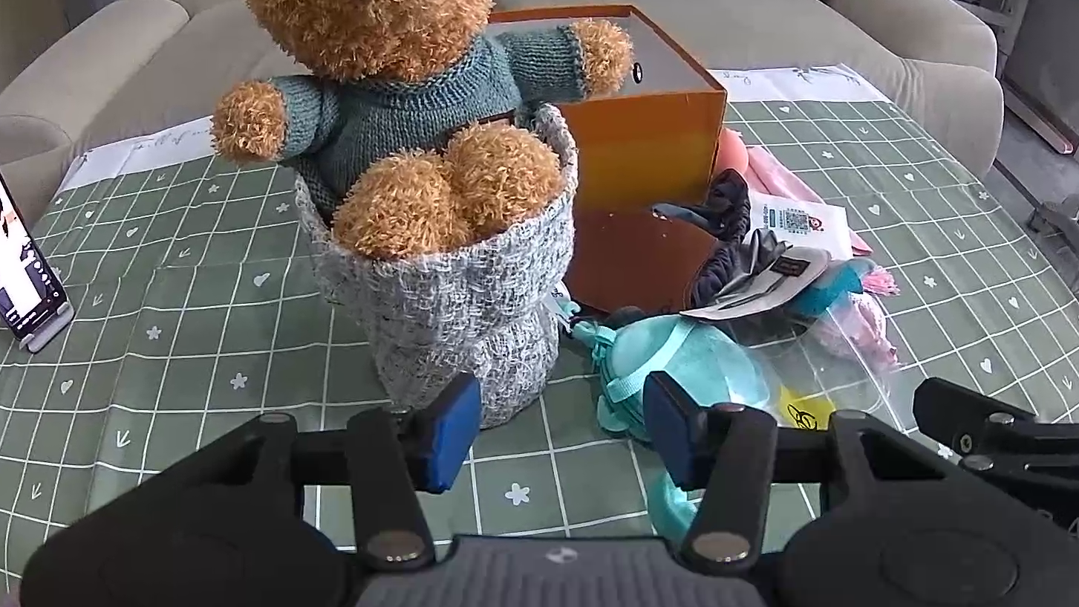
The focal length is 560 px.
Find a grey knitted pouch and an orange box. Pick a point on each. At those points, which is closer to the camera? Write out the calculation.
Grey knitted pouch: pixel (473, 311), depth ≈ 22.9 cm
Orange box: pixel (646, 140), depth ≈ 40.4 cm
Comparison: 22.9 < 40.4
Answer: grey knitted pouch
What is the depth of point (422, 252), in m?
0.197
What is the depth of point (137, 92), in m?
0.707
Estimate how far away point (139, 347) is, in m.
0.338
